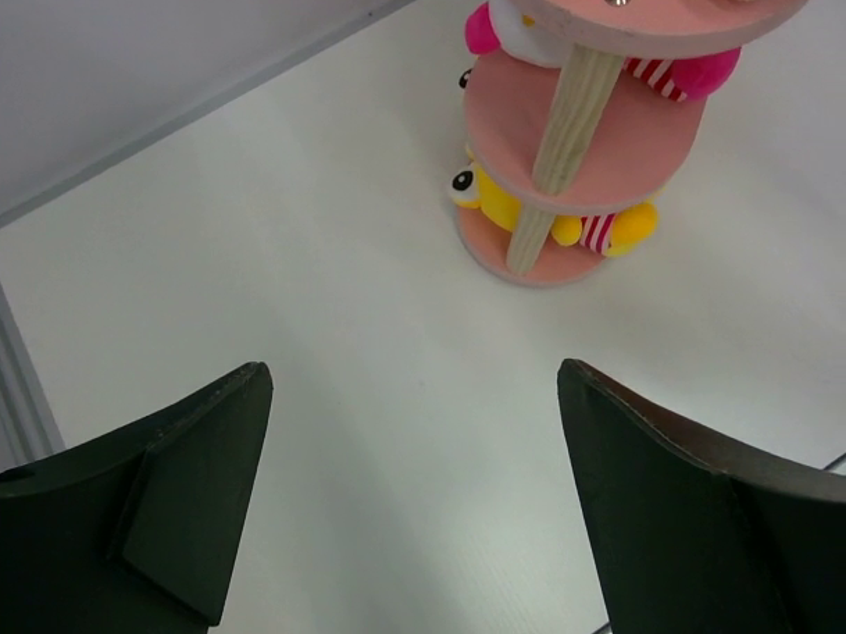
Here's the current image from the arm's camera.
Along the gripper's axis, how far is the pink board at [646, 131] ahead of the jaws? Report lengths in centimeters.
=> ~27.5 cm
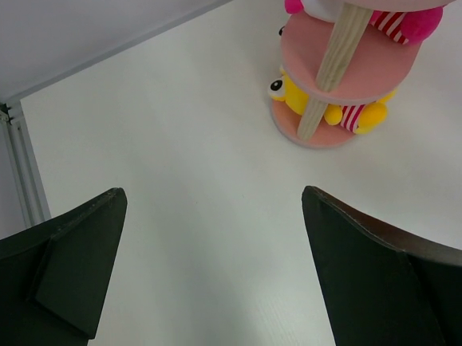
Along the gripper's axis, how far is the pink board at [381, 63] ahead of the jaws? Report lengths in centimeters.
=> ~27.6 cm
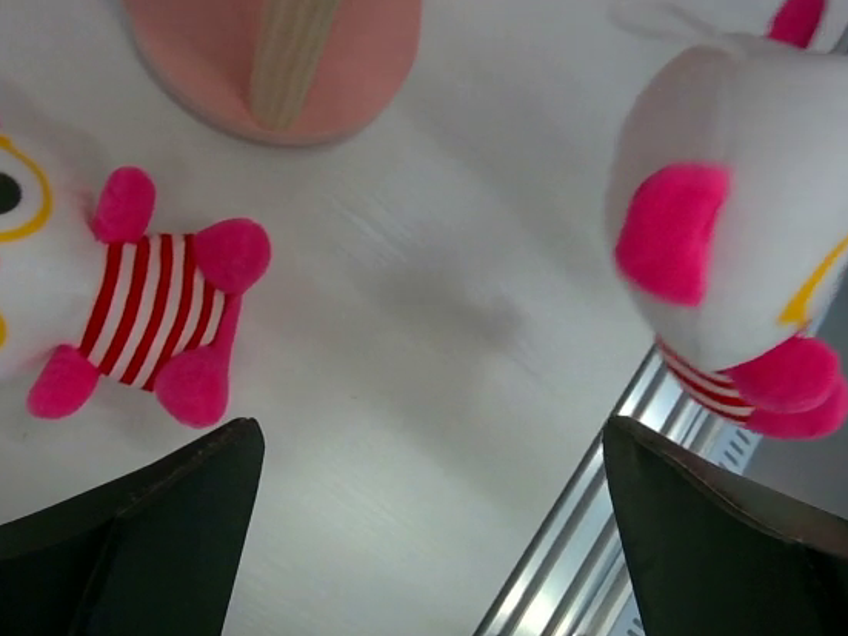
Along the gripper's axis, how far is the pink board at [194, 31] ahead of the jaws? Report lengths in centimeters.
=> ~28.0 cm
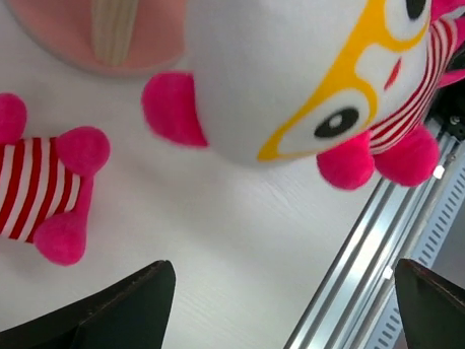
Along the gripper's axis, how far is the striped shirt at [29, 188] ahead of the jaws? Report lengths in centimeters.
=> ~12.0 cm
